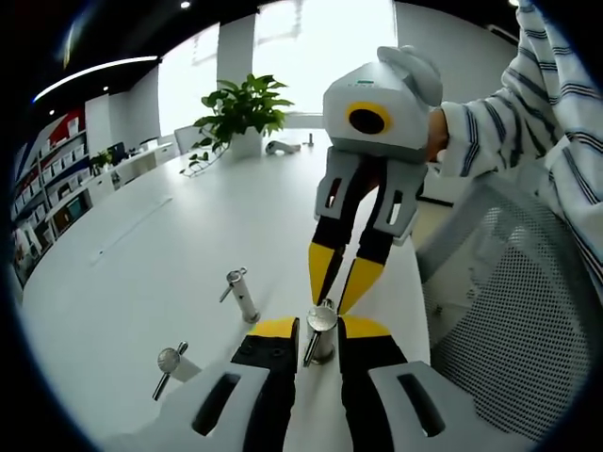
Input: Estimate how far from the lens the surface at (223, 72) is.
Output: 75.5 inches.
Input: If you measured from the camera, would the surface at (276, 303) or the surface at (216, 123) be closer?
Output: The surface at (276, 303).
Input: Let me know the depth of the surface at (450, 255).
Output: 8.7 inches.
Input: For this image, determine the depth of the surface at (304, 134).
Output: 51.8 inches.
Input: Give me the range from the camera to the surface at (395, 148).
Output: 4.8 inches.
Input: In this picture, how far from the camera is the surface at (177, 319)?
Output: 6.6 inches.
